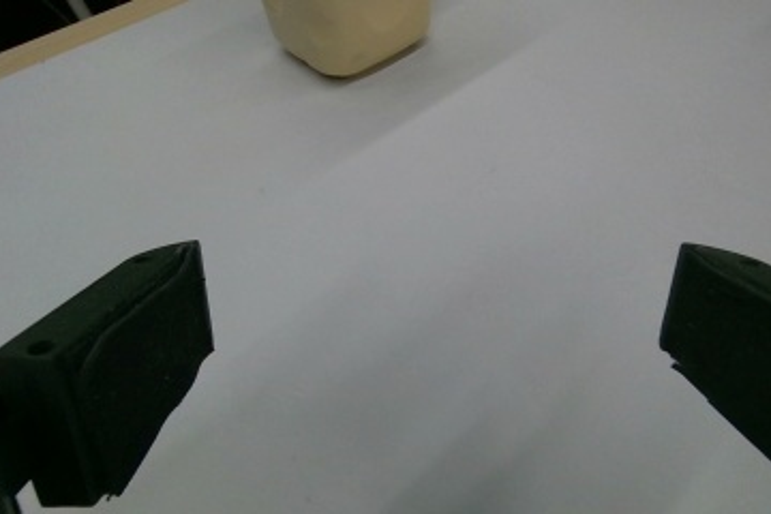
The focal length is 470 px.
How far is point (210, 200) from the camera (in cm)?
22.3
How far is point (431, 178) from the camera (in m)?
0.220
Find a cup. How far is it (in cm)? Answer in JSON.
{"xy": [350, 33], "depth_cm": 24.9}
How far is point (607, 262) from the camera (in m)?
0.184
